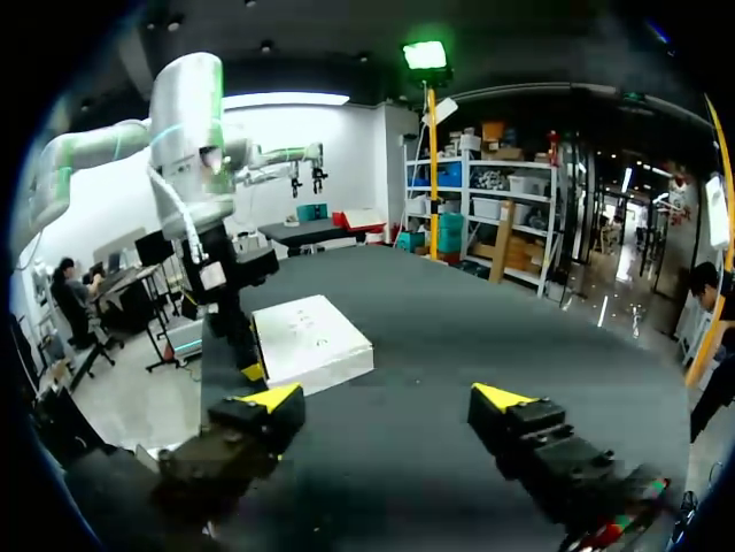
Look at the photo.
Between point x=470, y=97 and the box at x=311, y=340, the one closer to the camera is the box at x=311, y=340.
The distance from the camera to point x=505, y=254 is 2.37 m.
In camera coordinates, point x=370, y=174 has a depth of 3.55 m.
